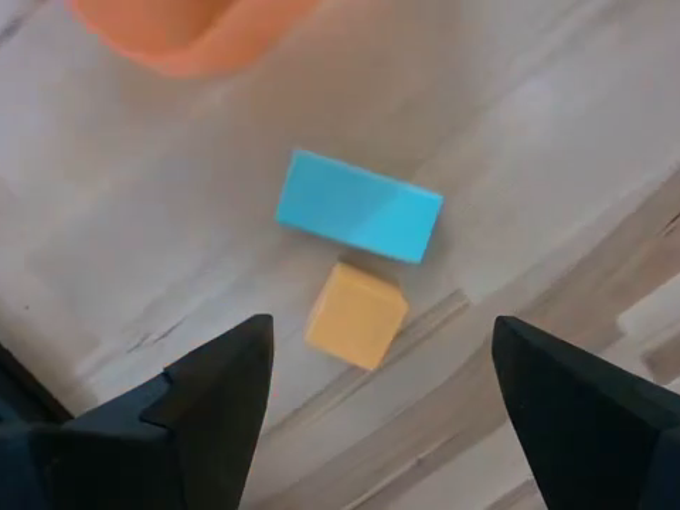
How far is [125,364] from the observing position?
0.201 m

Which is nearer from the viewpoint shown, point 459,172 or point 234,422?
point 234,422

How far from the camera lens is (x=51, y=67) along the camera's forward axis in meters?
0.177

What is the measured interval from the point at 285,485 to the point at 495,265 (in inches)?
5.48

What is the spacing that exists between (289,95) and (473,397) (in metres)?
0.152

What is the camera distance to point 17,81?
0.178 meters

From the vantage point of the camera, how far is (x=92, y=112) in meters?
0.180

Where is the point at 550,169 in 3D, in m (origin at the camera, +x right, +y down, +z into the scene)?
(0.086, -0.035, 0.186)

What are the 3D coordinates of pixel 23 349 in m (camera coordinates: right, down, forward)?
(-0.137, 0.041, 0.200)

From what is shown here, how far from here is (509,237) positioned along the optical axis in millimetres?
191

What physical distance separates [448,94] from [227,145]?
0.293ft

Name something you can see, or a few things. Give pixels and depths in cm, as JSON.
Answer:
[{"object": "teal block", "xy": [359, 208], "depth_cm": 17.6}, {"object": "small orange block", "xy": [357, 315], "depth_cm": 17.5}]

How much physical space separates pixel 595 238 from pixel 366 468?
0.476 feet

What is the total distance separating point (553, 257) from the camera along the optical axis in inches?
7.60

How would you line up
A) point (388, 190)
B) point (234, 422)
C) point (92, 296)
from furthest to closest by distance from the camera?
1. point (92, 296)
2. point (388, 190)
3. point (234, 422)

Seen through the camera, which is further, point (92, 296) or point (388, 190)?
point (92, 296)

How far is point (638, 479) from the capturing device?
6.0 centimetres

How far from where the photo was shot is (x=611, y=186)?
0.187 m
